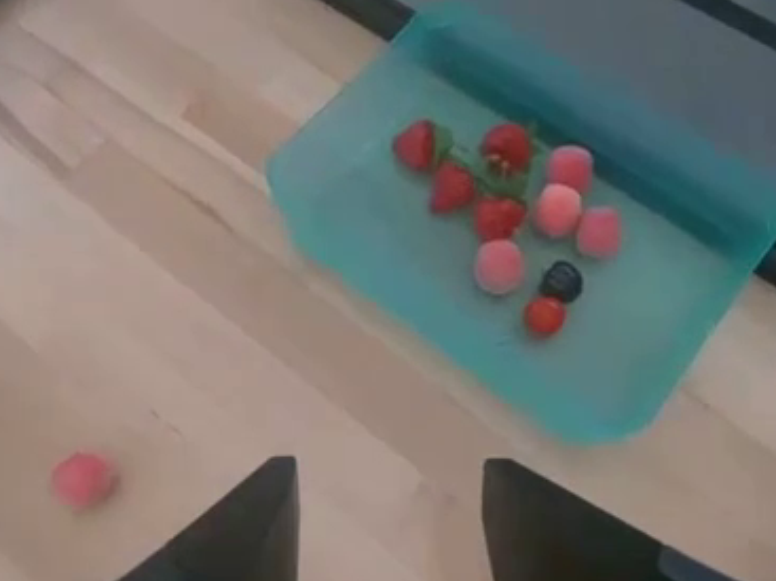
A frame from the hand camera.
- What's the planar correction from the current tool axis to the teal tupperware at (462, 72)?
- 0.070 metres to the right, 0.090 metres up.
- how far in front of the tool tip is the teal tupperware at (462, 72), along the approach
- 0.426 metres.
